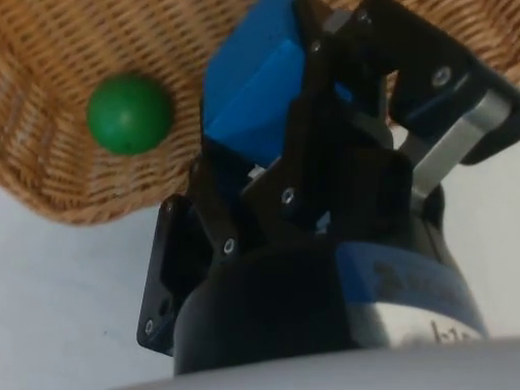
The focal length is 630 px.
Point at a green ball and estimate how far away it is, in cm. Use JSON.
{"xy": [130, 108], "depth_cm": 31.6}
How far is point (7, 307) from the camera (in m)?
0.513
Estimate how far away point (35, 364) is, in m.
0.561
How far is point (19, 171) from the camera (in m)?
0.342
